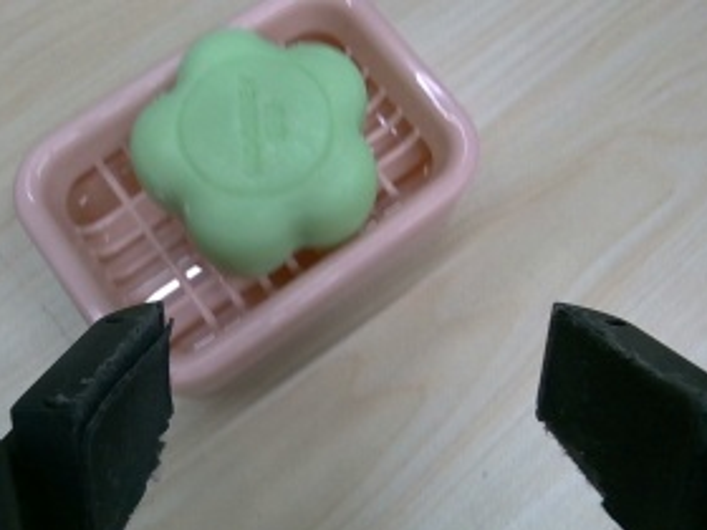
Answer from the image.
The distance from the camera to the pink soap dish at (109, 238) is 6.5 in.
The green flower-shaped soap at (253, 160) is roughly 2.5 in across.
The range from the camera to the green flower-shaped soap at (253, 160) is 5.3 in.
